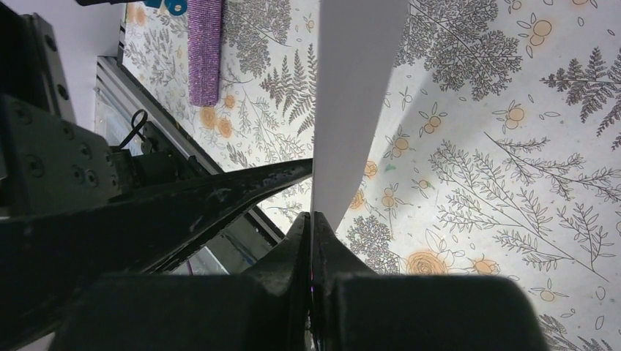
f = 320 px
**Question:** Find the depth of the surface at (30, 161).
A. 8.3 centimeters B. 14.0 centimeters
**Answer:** A

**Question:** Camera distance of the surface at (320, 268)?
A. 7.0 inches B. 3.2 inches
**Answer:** B

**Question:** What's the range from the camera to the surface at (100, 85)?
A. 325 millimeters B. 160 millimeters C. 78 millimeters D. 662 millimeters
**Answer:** D

